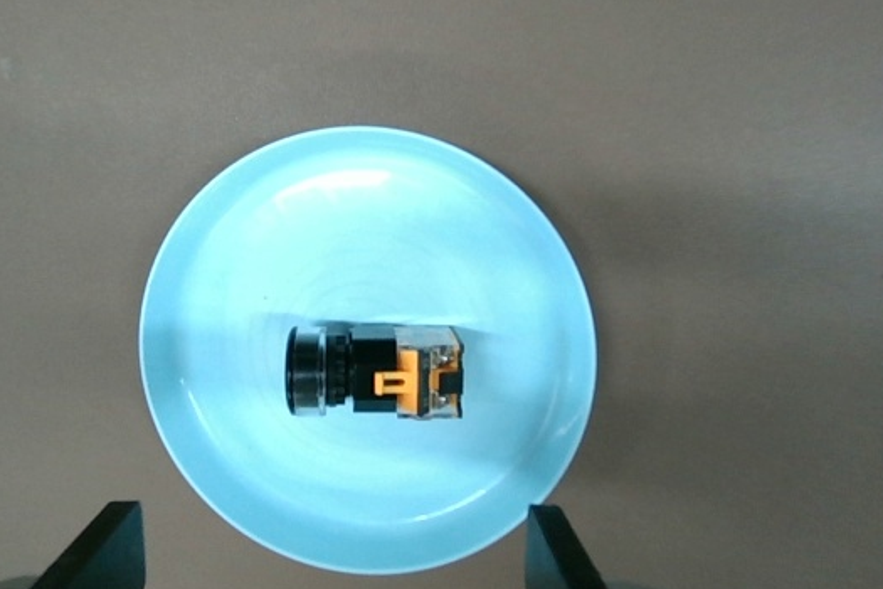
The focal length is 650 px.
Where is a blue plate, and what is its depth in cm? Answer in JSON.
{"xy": [236, 254], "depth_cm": 27.4}
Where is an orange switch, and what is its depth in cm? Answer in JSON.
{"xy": [374, 371], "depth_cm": 24.2}
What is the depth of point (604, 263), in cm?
26.1
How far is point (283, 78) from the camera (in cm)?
26.6
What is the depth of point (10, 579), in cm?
32.0
